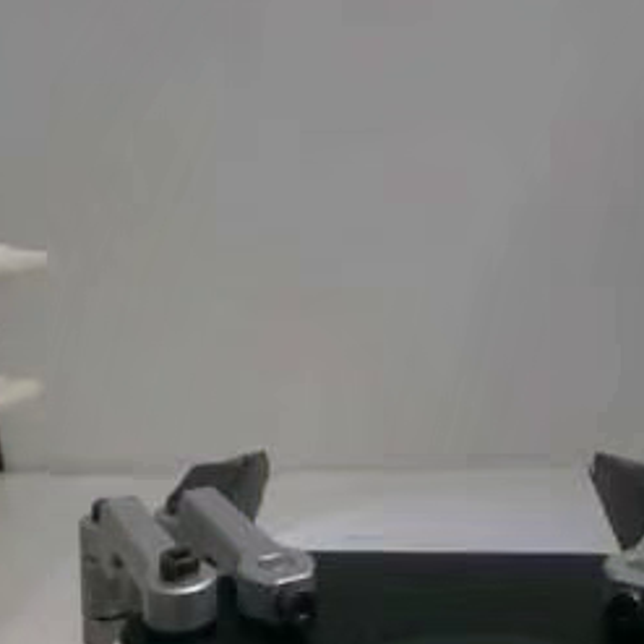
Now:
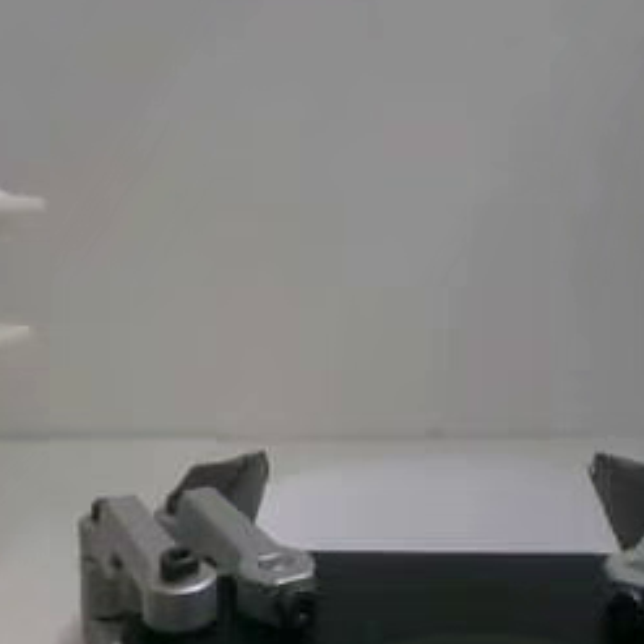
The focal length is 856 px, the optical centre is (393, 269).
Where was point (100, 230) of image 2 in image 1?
[129, 263]
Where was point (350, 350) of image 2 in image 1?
[382, 377]
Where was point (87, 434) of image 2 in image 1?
[123, 464]
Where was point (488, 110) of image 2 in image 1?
[517, 129]
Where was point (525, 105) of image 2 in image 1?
[555, 122]
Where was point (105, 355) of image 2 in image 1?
[139, 387]
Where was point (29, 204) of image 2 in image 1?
[35, 260]
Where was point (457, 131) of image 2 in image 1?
[485, 152]
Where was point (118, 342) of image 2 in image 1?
[151, 374]
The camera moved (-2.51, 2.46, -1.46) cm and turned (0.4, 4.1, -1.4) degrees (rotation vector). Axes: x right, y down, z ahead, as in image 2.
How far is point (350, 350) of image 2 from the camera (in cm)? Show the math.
Same point in image 1: (382, 377)
Lens distortion: small
Without the rotation = (382, 377) rotated by (-0.4, -4.1, 1.4) degrees = (318, 382)
Shift in x = 318 − 350 = -32 px
Pixels from centre = 318 − 393 = -75 px
Depth = (focal length × move right − pixels from centre × move ahead) / shift = (856 × (-2.51) − (-75) × (-1.46)) / (-32) = (-2148.56 − 109.5) / (-32) = -2258.06 / (-32) = 70.6 cm
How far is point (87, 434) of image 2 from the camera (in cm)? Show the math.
Same point in image 1: (123, 464)
Lens distortion: small
Without the rotation = (123, 464) rotated by (-0.4, -4.1, 1.4) degrees = (49, 468)
Shift in x = 49 − 87 = -38 px
Pixels from centre = 49 − 393 = -344 px
Depth = (focal length × move right − pixels from centre × move ahead) / shift = (856 × (-2.51) − (-344) × (-1.46)) / (-38) = (-2148.56 − 502.24) / (-38) = -2650.8 / (-38) = 69.8 cm
